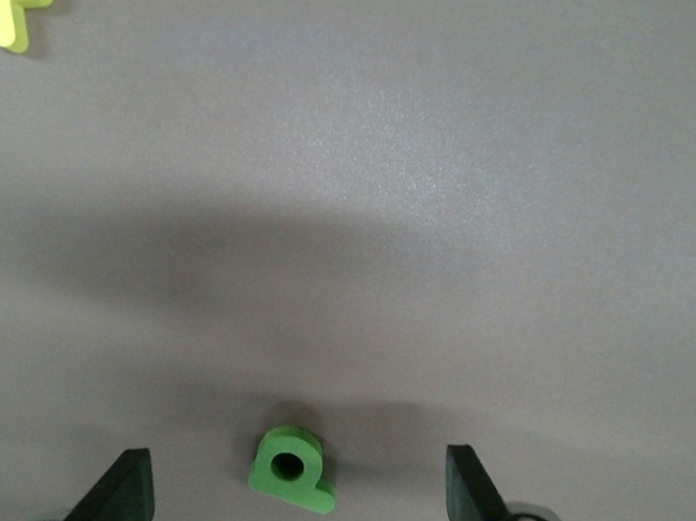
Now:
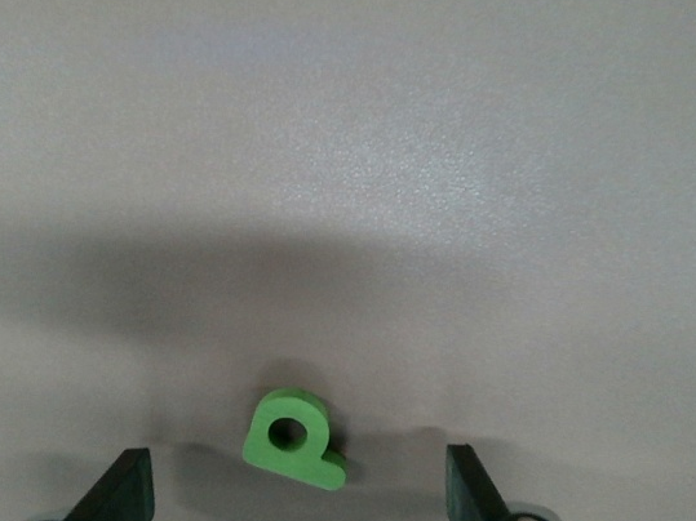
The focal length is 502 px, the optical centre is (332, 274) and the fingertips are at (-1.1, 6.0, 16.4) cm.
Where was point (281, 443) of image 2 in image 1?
[281, 474]
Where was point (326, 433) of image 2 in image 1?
[320, 466]
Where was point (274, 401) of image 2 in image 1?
[276, 439]
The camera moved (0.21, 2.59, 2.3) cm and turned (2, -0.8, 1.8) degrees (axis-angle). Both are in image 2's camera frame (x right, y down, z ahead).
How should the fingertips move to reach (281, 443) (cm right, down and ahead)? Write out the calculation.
Match in image 1: (281, 474)
Lens distortion: small
Without the rotation = (281, 474) rotated by (-2, 0.8, -1.8) degrees = (294, 496)
Disparity in y = 496 − 443 = 53 px
Pixels from centre = 496 − 274 = 222 px
Depth = (focal length × move down − pixels from centre × move ahead) / disparity = (502 × 2.59 − 222 × 2.3) / 53 = (1300.18 − 510.6) / 53 = 789.58 / 53 = 14.9 cm
Right of the camera = (x − centre x) × depth / focal length = (281 − 332) × 14.9 / 502 = -1.5 cm
Down from the camera = (y − centre y) × depth / focal length = (443 − 274) × 14.9 / 502 = 5.0 cm
From the fingertips = (right, down, depth) − fingertips = (-1.5, 5.0, 14.9) − (-1.1, 6.0, 16.4) = (-0.4, -1.0, -1.5) cm
Between the fingers? maybe
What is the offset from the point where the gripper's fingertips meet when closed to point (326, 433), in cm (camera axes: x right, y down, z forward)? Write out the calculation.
Match in image 1: (320, 466)
Lens distortion: small
Without the rotation = (320, 466) rotated by (-2, 0.8, -1.8) degrees = (333, 487)
Disparity in y = 487 − 433 = 54 px
Pixels from centre = 487 − 274 = 213 px
Depth = (focal length × move down − pixels from centre × move ahead) / disparity = (502 × 2.59 − 213 × 2.3) / 54 = (1300.18 − 489.9) / 54 = 810.28 / 54 = 15.0 cm
Right of the camera = (x − centre x) × depth / focal length = (326 − 332) × 15.0 / 502 = -0.2 cm
Down from the camera = (y − centre y) × depth / focal length = (433 − 274) × 15.0 / 502 = 4.8 cm
From the fingertips = (right, down, depth) − fingertips = (-0.2, 4.8, 15.0) − (-1.1, 6.0, 16.4) = (0.9, -1.2, -1.4) cm
Between the fingers? maybe
